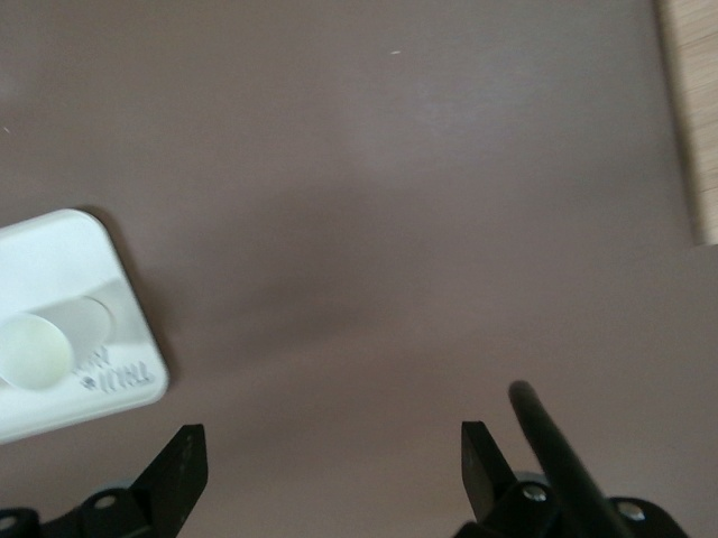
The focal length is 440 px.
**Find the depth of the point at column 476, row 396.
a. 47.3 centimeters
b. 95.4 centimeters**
a

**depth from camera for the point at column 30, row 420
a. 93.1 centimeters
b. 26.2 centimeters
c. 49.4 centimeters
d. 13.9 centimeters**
c

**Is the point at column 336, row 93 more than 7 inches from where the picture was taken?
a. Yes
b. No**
a

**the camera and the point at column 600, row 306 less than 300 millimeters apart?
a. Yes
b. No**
b

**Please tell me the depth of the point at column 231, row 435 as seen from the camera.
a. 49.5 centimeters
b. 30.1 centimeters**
a

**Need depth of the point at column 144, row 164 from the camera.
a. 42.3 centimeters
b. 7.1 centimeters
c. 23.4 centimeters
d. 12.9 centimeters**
a

